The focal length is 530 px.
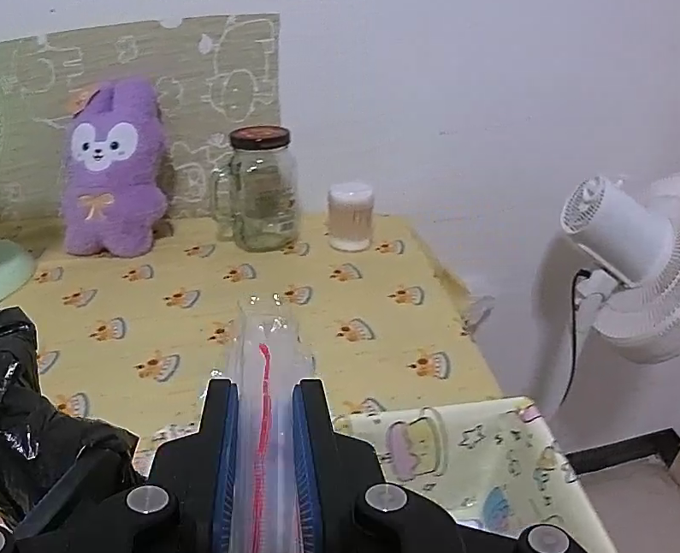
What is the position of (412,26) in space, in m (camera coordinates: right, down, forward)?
(0.106, -0.332, 0.647)

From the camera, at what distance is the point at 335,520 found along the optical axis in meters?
0.077

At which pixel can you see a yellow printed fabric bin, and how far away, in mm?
[481,445], 268 mm

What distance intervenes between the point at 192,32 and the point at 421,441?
0.575 metres

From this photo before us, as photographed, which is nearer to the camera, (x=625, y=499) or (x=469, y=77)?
(x=469, y=77)

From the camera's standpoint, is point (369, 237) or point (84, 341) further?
point (369, 237)

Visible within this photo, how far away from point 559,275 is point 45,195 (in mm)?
841

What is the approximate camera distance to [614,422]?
1.103m

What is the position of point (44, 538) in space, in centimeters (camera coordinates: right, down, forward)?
(-4.6, 4.3, 6.7)

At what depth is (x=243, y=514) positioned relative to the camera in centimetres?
10.2

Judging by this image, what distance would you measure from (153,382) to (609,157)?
0.762 m

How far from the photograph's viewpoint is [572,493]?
21.0 cm

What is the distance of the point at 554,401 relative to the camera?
83.1 centimetres

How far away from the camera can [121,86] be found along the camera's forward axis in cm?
60.0

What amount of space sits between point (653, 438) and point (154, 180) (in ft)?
4.390

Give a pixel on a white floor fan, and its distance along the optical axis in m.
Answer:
(650, 264), 0.642 m

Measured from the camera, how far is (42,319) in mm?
480

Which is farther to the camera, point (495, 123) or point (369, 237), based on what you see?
point (495, 123)

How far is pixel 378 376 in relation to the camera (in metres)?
0.433
